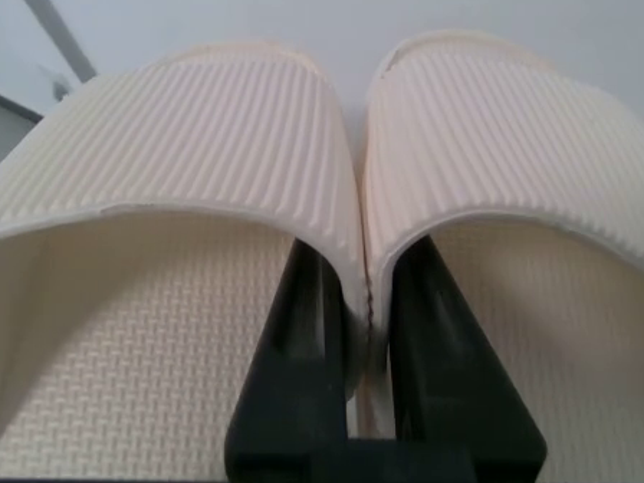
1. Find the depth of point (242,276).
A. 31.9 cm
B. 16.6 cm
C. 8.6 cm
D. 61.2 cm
B. 16.6 cm
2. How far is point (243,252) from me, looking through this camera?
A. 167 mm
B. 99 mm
A. 167 mm
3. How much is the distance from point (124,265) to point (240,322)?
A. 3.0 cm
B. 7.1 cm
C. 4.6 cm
C. 4.6 cm
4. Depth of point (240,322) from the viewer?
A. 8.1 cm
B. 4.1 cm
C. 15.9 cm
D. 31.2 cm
C. 15.9 cm
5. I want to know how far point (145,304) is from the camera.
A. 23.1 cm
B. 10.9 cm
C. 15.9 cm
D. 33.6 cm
C. 15.9 cm
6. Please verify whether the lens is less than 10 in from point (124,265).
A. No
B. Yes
B. Yes
